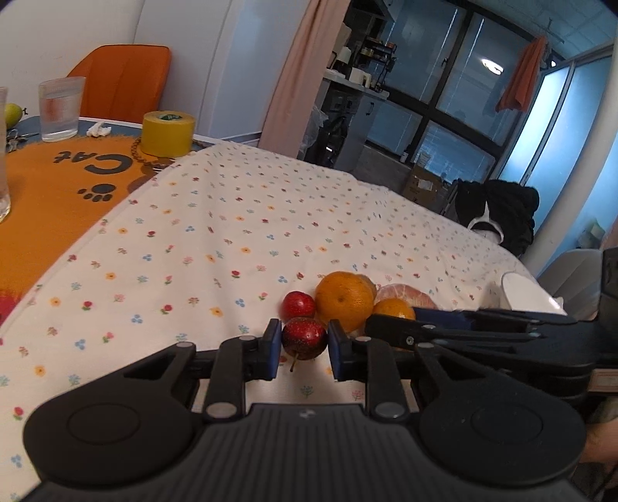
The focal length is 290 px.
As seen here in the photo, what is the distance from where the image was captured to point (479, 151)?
224.5cm

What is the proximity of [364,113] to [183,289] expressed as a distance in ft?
7.698

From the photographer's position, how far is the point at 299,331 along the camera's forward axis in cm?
13.6

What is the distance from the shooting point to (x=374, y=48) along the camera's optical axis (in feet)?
6.968

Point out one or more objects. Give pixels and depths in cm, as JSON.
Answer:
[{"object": "small red fruit", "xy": [304, 338], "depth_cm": 13.4}, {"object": "large orange", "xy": [344, 299], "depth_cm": 19.1}, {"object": "orange chair", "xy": [124, 83], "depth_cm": 68.1}, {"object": "white dish", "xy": [529, 294], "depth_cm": 32.8}, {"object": "yellow tape roll", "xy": [167, 133], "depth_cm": 32.6}, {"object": "flowered cloth", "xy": [232, 232], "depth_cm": 25.8}]

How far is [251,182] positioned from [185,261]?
18.5cm

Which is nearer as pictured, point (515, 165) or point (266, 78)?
point (266, 78)

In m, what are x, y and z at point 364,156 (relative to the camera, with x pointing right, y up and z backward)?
(0.572, 1.002, -2.678)

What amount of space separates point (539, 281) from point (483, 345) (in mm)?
1364

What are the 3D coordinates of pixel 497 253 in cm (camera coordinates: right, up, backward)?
(38.0, 1.0, -48.2)

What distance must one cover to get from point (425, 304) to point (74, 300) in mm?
275

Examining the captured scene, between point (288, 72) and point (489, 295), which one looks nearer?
point (489, 295)

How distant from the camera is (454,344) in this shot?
0.116 metres

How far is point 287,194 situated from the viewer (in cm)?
35.7

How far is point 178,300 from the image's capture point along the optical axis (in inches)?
6.83

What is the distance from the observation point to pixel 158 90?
67.8 cm

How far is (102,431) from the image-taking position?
4.2 cm

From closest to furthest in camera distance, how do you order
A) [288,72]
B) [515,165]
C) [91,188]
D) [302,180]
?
[91,188] < [302,180] < [288,72] < [515,165]
